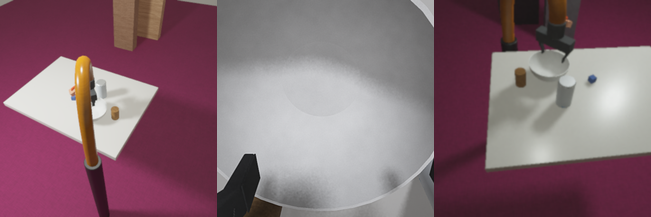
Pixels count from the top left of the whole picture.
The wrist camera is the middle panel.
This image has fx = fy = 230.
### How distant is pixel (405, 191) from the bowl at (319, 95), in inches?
6.5 inches

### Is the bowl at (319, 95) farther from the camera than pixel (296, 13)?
yes

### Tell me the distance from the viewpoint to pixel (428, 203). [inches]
11.4 inches

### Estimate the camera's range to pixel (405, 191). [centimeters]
28.1 centimeters

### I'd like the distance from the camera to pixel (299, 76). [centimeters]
21.3 centimeters

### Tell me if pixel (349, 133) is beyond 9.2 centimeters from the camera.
yes

